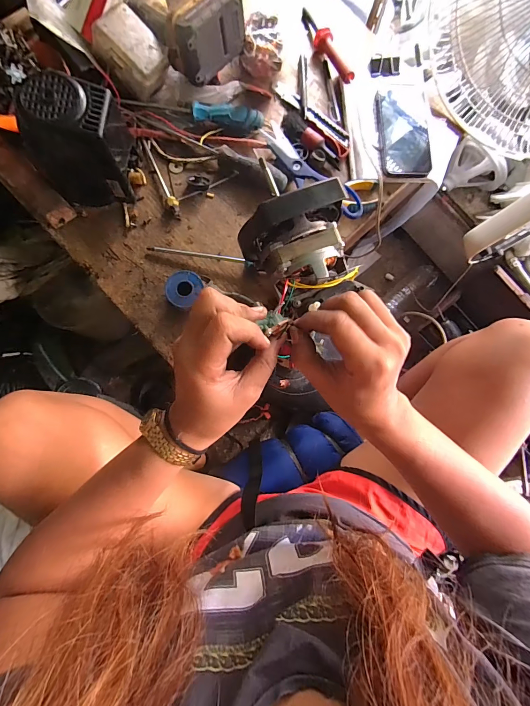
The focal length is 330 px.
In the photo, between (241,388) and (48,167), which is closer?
(241,388)

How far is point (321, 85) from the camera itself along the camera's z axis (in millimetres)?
562

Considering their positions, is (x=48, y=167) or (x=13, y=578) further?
(x=48, y=167)

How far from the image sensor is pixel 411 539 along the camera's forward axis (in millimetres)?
448

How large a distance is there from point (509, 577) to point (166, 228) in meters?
0.57

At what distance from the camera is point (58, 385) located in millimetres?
686

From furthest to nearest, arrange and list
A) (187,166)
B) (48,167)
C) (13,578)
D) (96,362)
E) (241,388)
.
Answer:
(96,362), (187,166), (48,167), (13,578), (241,388)

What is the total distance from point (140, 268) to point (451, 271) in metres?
0.69

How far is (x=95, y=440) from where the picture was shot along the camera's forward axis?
384mm

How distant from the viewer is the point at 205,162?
1.722ft

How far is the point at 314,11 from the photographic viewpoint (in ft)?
1.90

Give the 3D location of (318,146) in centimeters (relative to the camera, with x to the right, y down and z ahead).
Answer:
(8.5, -32.9, 52.5)

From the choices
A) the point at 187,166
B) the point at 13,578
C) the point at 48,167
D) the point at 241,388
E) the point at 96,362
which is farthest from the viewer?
the point at 96,362

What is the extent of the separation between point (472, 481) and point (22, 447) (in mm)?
435

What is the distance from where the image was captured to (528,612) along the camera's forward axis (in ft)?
0.77

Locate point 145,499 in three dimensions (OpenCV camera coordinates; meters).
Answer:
(-0.105, 0.129, 0.290)

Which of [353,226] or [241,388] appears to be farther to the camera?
[353,226]

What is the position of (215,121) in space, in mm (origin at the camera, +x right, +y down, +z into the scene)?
(-78, -367, 523)

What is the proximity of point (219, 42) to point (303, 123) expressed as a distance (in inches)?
6.31

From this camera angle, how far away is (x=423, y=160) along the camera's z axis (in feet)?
1.76

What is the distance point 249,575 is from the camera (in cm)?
28.9

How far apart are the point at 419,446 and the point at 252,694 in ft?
0.68

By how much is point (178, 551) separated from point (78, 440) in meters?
0.18
